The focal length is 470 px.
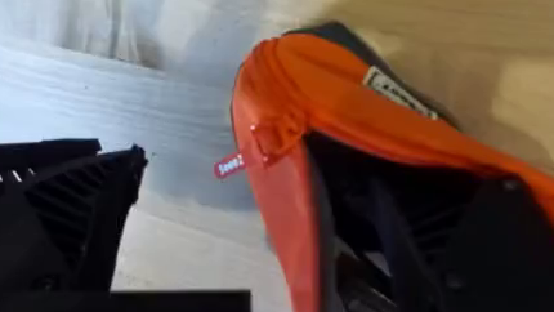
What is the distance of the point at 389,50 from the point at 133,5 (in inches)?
5.95

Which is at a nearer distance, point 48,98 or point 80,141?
point 80,141

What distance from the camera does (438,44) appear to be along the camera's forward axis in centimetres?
24.1

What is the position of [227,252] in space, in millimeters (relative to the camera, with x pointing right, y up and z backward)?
(-31, -58, -292)

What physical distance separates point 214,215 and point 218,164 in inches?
1.40

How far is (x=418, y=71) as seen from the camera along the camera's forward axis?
0.246 metres

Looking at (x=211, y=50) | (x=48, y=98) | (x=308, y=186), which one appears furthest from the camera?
(x=48, y=98)

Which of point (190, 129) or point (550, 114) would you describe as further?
point (190, 129)

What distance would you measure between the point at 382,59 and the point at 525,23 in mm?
68

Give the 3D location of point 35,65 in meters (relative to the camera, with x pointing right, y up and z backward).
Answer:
(-0.158, 0.059, -0.295)

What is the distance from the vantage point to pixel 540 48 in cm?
23.2

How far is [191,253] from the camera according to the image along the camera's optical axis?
0.980 feet

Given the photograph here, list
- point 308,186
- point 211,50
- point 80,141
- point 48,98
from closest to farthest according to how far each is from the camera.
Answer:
point 308,186 → point 80,141 → point 211,50 → point 48,98

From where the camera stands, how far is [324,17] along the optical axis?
0.250 meters

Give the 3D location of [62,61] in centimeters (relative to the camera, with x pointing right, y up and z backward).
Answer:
(-13.8, 6.1, -29.0)

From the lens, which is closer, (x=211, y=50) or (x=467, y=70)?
(x=467, y=70)

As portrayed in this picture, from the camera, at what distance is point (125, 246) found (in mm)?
309

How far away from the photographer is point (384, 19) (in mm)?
244

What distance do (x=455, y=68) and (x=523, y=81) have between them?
0.032m

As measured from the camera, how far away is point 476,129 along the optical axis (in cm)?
24.6

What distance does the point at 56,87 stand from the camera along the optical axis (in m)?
0.295

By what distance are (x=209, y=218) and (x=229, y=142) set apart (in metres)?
0.050
